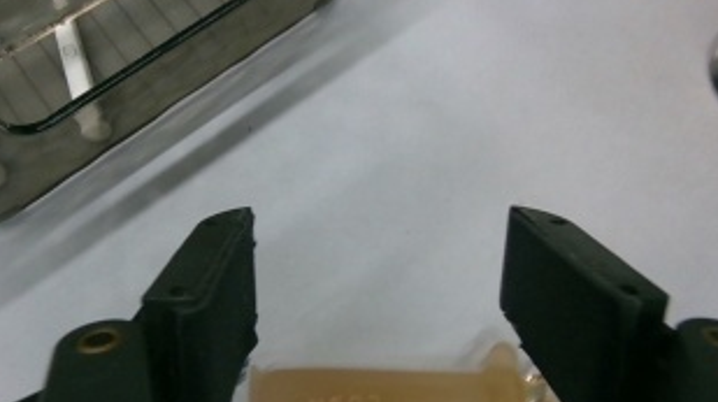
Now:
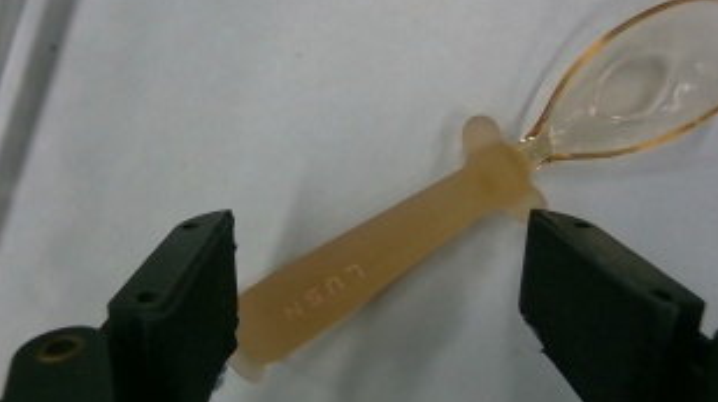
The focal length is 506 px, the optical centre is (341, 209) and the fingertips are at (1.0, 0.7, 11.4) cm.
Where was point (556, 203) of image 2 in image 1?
out of view
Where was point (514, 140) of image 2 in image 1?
[522, 376]
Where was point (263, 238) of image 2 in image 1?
[310, 336]
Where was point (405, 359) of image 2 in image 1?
out of view
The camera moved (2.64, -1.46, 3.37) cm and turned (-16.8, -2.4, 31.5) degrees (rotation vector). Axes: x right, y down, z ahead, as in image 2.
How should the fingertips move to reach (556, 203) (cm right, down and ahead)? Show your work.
Match in image 1: out of view, so can't triangulate
Depth: about 12.0 cm
Right of the camera = (x - centre x) * depth / focal length = (556 - 341) * 12.0 / 506 = 5.1 cm
Down from the camera = (y - centre y) * depth / focal length = (203 - 209) * 12.0 / 506 = -0.1 cm
Offset = (right, down, depth) - fingertips = (5.1, -0.1, 12.0) - (1.0, 0.7, 11.4) = (4.1, -0.8, 0.6) cm
Is that point where the fingertips would close? maybe
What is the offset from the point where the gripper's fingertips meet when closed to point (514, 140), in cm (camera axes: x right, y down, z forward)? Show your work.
Match in image 1: (522, 376)
Lens distortion: small
Corrected for the turn = (522, 376) rotated by (16.8, 2.4, -31.5) degrees = (562, 108)
Parallax in x = 562 - 514 = 48 px
Pixels from centre = 562 - 341 = 221 px
Depth = (focal length * move right - pixels from centre * move ahead) / parallax = (506 * 2.64 - 221 * 3.37) / 48 = (1335.84 - 744.77) / 48 = 591.07 / 48 = 12.3 cm
Right of the camera = (x - centre x) * depth / focal length = (514 - 341) * 12.3 / 506 = 4.2 cm
Down from the camera = (y - centre y) * depth / focal length = (140 - 209) * 12.3 / 506 = -1.7 cm
Offset = (right, down, depth) - fingertips = (4.2, -1.7, 12.3) - (1.0, 0.7, 11.4) = (3.2, -2.4, 0.9) cm
Is that point where the fingertips would close? no
